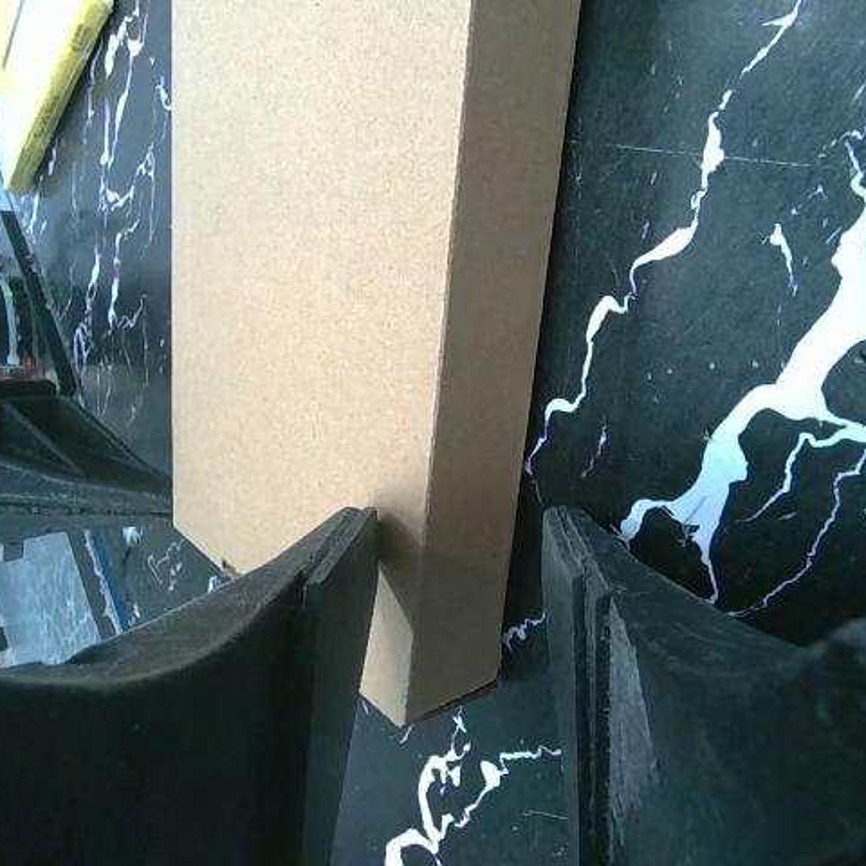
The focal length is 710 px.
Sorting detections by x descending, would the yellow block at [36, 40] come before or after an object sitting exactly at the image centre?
after

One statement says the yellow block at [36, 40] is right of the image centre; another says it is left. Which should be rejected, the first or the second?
the first

